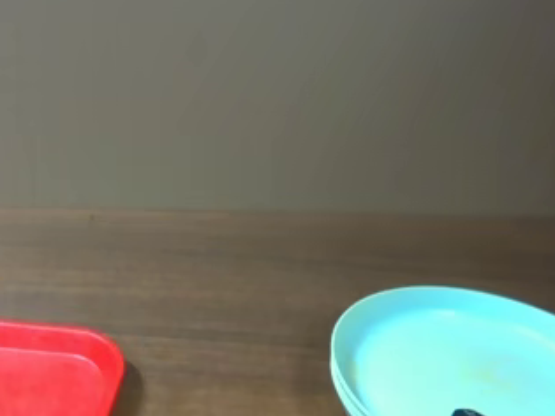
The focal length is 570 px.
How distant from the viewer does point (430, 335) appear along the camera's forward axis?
41.7 cm

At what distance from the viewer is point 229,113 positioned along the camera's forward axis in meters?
0.597

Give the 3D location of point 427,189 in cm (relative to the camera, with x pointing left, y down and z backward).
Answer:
(-15.5, -1.9, -65.1)

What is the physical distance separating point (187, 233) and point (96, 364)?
0.218 metres

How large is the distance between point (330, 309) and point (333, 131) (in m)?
0.222

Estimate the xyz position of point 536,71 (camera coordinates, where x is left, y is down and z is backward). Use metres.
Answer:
(-0.244, -0.131, -0.612)

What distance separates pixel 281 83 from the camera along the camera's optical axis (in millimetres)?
590

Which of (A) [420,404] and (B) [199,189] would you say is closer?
(A) [420,404]

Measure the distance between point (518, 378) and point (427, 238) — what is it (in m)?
0.217

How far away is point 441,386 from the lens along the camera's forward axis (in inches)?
14.89

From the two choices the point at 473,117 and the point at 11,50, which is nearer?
the point at 11,50

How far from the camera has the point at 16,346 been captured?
0.376 meters

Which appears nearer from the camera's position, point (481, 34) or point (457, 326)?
point (457, 326)

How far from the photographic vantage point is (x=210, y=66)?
57.7 centimetres

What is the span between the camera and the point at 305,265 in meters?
0.527

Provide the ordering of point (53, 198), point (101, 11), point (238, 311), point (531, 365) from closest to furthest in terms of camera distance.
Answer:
point (531, 365) < point (238, 311) < point (101, 11) < point (53, 198)

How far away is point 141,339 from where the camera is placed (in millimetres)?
406

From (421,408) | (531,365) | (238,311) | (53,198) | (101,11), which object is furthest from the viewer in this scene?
(53,198)

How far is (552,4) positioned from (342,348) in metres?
0.405

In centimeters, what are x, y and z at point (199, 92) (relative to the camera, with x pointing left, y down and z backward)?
(8.1, -11.8, -58.6)

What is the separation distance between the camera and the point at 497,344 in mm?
417

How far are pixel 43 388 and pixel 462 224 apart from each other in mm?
452

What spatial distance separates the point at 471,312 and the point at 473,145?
0.822ft
